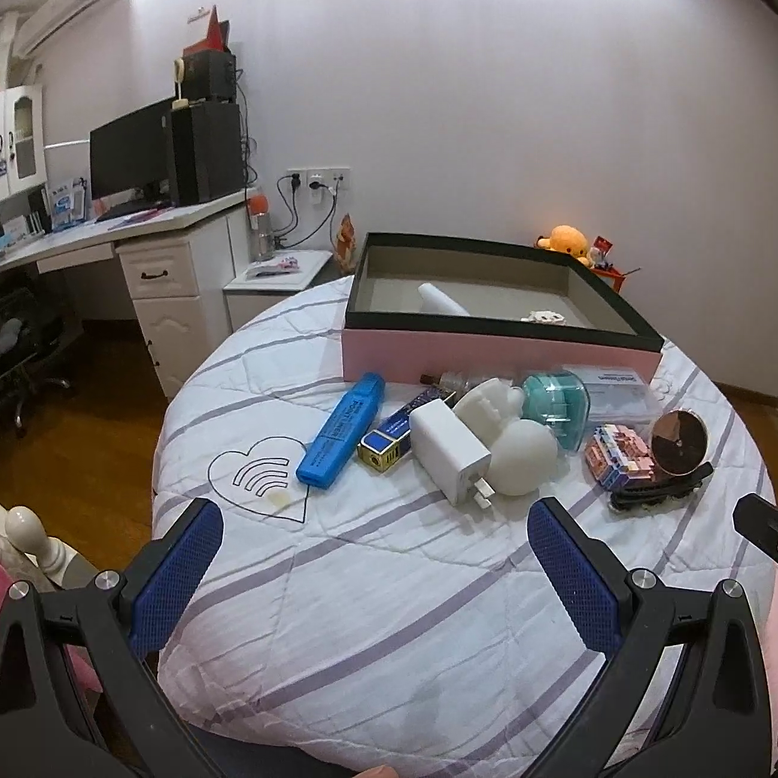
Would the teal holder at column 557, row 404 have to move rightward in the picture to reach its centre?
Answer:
no
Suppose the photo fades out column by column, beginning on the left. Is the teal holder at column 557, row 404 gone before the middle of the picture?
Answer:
no
